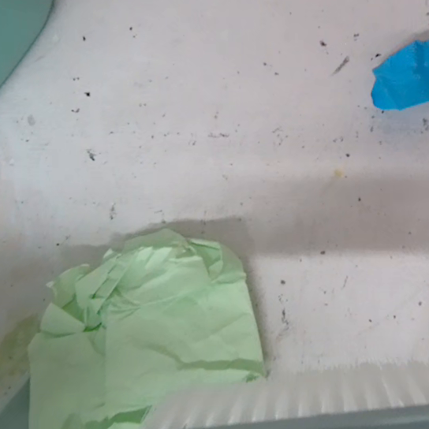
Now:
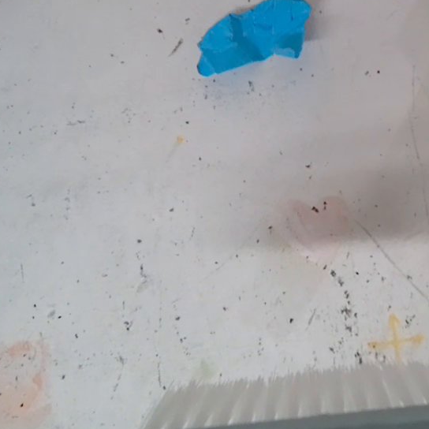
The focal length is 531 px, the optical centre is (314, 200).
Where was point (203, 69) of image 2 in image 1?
[378, 99]
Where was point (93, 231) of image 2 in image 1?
[231, 262]
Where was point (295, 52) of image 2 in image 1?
out of view
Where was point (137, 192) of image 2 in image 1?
[285, 226]
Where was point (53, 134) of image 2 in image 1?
[191, 144]
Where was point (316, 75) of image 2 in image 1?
out of view
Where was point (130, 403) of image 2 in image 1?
out of view
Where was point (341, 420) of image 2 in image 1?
on the gripper
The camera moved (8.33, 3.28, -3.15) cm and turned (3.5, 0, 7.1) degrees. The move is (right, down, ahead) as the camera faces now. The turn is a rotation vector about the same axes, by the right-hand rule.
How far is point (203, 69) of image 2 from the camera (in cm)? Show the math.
Same point in image 1: (378, 99)
Lens distortion: small, but non-square pixels can throw off triangulation
Depth by eye: about 28.0 cm
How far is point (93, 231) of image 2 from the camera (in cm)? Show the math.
Same point in image 1: (231, 262)
Lens distortion: small
Without the rotation = (231, 262) rotated by (-3.5, 0, -7.1) degrees = (241, 305)
Parallax in x = 241 - 93 = 148 px
Pixels from centre = 241 - 314 = -73 px
Depth = (focal length * move right - pixels from centre * move ahead) / parallax = (531 * 8.33 - (-73) * (-3.15)) / 148 = (4423.23 - 229.95) / 148 = 4193.28 / 148 = 28.3 cm
